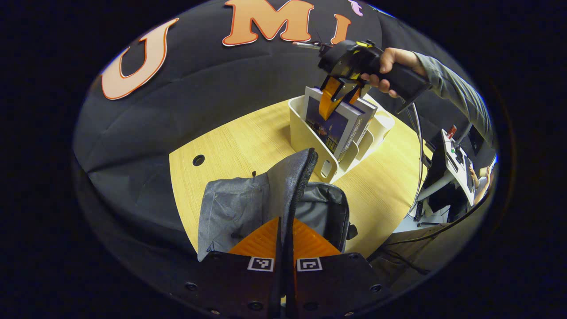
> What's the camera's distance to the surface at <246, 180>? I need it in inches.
I'd estimate 15.6 in.
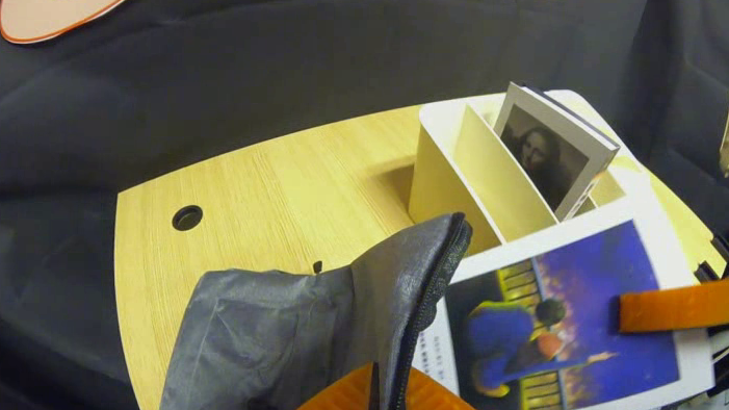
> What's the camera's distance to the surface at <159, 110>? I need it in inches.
I'd estimate 18.4 in.
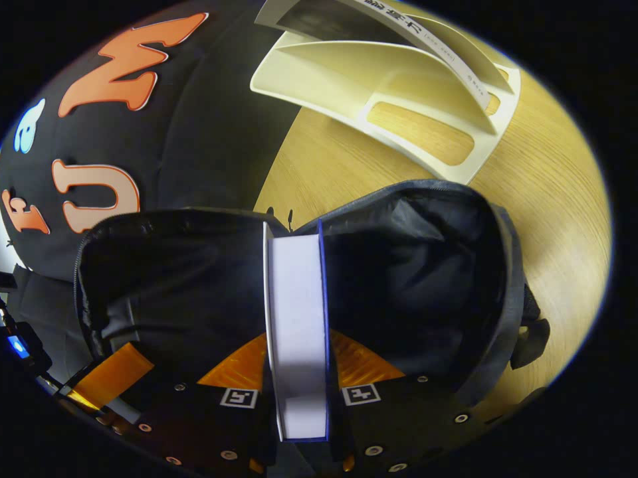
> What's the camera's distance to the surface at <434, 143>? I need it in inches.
I'd estimate 7.2 in.
